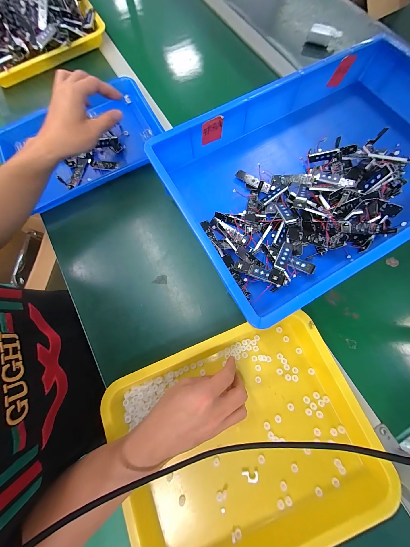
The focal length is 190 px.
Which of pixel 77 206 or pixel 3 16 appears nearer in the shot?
pixel 77 206

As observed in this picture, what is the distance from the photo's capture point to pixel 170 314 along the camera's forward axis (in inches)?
13.12

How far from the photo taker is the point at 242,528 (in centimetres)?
25.2

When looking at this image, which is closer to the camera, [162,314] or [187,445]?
[187,445]

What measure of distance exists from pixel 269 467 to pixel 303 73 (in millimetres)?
675

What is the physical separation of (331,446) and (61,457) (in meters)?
0.356

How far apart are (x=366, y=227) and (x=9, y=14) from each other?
0.931 m

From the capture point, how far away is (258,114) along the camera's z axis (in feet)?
1.309

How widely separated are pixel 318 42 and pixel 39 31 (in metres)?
0.704

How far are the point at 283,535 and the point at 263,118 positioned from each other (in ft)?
2.199

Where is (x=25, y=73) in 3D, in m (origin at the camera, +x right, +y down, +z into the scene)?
(-0.461, -0.513, 0.501)

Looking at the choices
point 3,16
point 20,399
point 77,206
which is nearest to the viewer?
point 20,399

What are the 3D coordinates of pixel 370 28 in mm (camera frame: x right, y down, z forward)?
(447, -663, 526)

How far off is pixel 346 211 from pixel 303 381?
11.01 inches

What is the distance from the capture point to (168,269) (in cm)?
35.8

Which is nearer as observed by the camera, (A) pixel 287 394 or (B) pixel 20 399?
(B) pixel 20 399

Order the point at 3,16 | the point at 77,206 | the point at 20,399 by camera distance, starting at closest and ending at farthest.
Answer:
the point at 20,399 → the point at 77,206 → the point at 3,16

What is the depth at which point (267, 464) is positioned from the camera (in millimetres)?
270

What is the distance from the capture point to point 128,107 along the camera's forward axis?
0.476 m

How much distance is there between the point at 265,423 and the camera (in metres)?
0.282

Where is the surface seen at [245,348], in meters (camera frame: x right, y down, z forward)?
(0.064, 0.119, 0.308)

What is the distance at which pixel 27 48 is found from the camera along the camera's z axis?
0.493m

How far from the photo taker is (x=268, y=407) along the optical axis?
11.41 inches
